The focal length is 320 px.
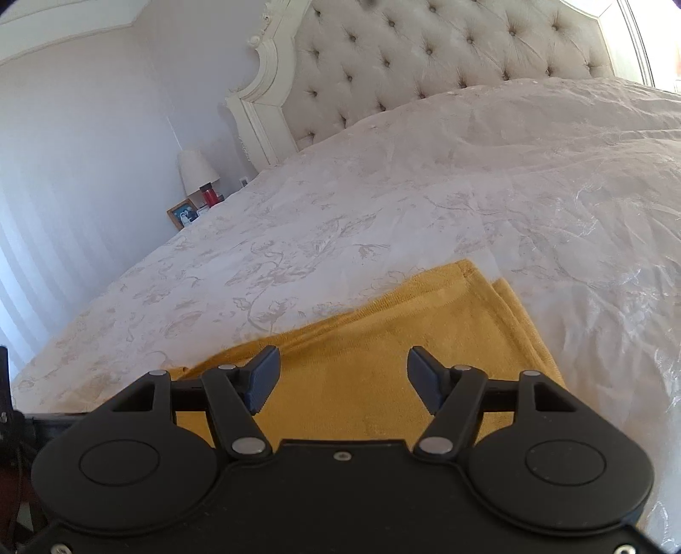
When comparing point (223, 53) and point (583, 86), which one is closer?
point (583, 86)

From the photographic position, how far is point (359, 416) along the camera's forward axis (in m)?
0.173

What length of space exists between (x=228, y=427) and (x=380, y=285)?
24.3 cm

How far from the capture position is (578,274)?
0.643ft

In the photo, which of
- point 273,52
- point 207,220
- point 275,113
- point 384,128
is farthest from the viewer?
point 275,113

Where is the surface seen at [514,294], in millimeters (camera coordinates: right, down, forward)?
(122, 9, 206)

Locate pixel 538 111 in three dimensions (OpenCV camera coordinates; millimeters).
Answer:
(403, -354, 500)

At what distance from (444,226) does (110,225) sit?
1496 mm

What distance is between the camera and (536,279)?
0.217 metres

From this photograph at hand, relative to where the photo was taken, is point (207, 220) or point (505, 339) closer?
point (505, 339)

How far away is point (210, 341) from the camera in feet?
1.040

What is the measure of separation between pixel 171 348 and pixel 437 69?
1.042m

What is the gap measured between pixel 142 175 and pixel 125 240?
35.4cm

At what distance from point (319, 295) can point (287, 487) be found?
275mm

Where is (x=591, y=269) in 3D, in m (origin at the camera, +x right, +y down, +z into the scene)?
(0.191, -0.009, 0.191)

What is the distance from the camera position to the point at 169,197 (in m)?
1.467

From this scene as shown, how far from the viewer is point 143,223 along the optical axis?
4.402 feet

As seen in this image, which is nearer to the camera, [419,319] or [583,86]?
[419,319]

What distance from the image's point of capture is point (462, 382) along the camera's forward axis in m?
0.085

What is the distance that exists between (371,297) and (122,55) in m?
2.016

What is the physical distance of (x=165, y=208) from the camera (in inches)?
57.04

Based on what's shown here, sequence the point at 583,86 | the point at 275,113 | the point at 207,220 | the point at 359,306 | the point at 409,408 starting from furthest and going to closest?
the point at 275,113, the point at 207,220, the point at 583,86, the point at 359,306, the point at 409,408

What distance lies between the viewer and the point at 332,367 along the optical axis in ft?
0.710
